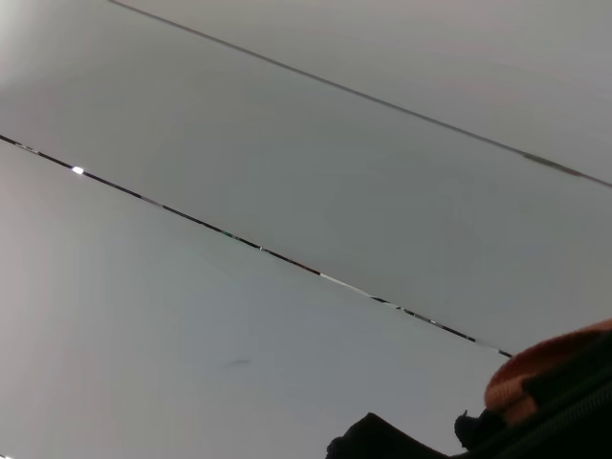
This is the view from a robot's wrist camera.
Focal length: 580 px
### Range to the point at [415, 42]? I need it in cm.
Estimated at 45.7 centimetres.

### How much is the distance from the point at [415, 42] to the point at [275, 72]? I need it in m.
Estimated: 0.152 metres.

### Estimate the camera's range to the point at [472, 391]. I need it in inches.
The camera is 32.8 inches from the point at [472, 391].

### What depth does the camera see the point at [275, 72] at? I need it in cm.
I'd say 55.5 centimetres.

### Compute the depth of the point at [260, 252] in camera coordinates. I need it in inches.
Roughly 35.7 inches.

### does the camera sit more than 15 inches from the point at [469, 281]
Yes.

